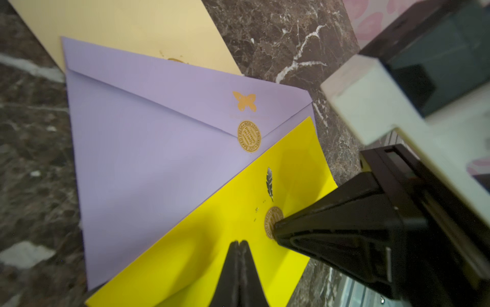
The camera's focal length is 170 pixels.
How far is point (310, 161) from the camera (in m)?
0.194
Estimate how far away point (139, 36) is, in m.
0.102
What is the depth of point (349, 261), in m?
0.114
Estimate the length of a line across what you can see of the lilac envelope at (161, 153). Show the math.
Physical size ≈ 13.7 cm
Opposite edges: (75, 163), (276, 142)
Size in the image = √((276 − 75)² + (163 − 142)²) = 202 px
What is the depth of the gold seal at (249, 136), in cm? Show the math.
Physical size ≈ 2.5 cm
Opposite edges: (242, 122), (256, 150)
Size in the image = √((256 − 242)² + (150 − 122)²) = 31 px
Distance from the camera = focal length × physical size ÷ size in the image = 170 × 2.5 ÷ 31 = 13.7 cm
